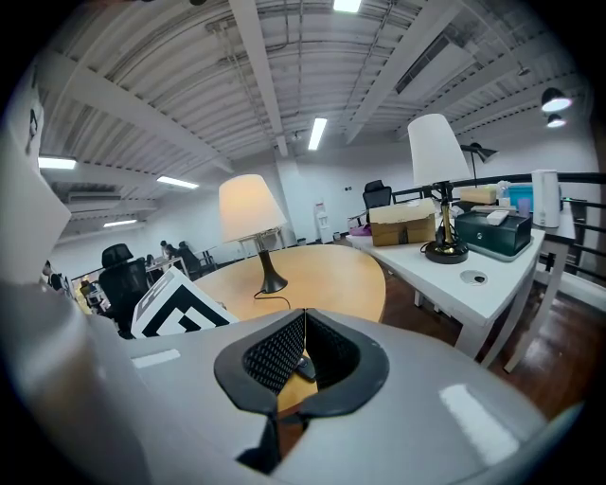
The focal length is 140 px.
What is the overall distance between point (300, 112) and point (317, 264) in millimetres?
3115

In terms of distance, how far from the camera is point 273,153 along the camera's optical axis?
3728mm

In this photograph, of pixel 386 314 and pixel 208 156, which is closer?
pixel 386 314

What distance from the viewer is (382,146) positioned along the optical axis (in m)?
3.70

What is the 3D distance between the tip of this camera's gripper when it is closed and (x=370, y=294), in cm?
27.4

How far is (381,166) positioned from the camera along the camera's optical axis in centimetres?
382.9

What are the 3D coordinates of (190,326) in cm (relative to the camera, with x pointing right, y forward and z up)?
(-8.6, 8.1, -6.6)

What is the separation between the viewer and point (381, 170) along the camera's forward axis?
151.93 inches

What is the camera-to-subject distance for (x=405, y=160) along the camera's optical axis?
3.78 meters

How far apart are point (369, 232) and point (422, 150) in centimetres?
53.2

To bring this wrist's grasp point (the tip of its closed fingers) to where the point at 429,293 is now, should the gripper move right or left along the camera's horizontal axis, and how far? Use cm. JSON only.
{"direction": "right", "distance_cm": 30.5}

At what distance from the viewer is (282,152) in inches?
133.36

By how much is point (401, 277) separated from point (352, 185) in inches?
161.61

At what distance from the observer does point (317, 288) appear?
40.4 cm

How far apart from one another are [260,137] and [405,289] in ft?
13.08

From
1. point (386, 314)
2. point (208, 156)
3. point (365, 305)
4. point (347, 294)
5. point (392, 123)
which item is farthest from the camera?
point (392, 123)

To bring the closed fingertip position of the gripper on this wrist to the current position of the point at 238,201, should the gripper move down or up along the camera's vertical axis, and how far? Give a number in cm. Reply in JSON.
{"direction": "up", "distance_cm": 15.2}

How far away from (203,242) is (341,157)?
195.48 inches

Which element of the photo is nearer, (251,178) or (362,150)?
(251,178)

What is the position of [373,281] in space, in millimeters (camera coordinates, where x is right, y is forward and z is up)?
(186, 357, -117)

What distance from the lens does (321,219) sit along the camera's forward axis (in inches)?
148.94

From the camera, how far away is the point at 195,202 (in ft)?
12.27

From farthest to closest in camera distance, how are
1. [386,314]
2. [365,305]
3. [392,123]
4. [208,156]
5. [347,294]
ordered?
[392,123], [208,156], [386,314], [347,294], [365,305]

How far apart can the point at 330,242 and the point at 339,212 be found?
962 mm

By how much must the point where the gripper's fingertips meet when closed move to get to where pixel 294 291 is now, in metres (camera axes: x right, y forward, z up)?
(-0.024, 0.312, -0.107)

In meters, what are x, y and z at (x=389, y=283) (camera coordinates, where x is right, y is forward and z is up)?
(0.967, 1.454, -0.514)

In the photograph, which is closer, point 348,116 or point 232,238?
point 232,238
